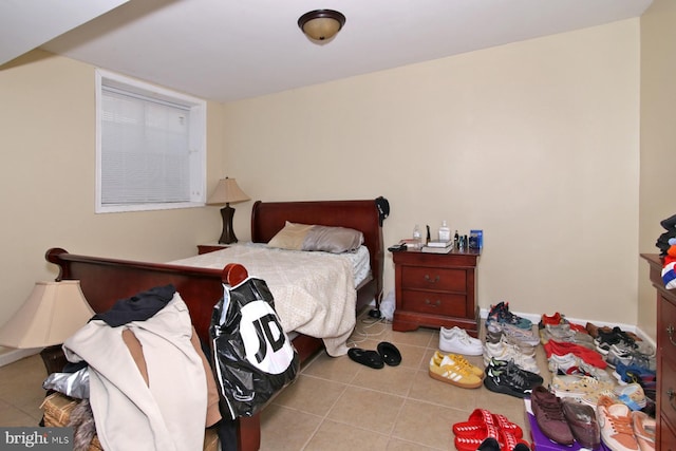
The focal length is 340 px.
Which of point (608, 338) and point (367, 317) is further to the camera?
point (367, 317)

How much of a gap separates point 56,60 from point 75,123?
481mm

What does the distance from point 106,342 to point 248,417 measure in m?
0.62

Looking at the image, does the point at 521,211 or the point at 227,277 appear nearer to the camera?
the point at 227,277

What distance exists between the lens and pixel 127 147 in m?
3.34

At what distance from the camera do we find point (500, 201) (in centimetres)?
295

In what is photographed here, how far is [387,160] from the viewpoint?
335 centimetres

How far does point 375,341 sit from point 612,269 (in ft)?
6.32

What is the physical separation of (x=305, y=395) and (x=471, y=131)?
2.50 m

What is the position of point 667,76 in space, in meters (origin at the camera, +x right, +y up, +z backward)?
(2.07, 0.94, -2.14)

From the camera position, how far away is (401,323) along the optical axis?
2844 millimetres

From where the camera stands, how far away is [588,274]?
2.71 m

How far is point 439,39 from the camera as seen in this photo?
2717mm

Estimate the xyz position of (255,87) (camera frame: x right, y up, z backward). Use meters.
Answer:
(-0.90, 1.50, -3.68)

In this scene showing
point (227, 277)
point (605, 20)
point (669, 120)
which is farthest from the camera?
point (605, 20)

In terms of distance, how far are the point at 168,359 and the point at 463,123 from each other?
2.87 meters

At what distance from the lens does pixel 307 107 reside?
3.70 metres

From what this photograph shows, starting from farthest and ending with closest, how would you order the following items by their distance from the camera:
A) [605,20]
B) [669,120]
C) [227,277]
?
[605,20]
[669,120]
[227,277]

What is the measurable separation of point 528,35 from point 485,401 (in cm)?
271

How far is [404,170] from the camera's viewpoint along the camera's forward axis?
10.8 feet

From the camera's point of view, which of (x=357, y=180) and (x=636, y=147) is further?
(x=357, y=180)

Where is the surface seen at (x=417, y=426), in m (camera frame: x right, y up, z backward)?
(0.39, -0.98, -1.67)

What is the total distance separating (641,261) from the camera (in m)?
2.52
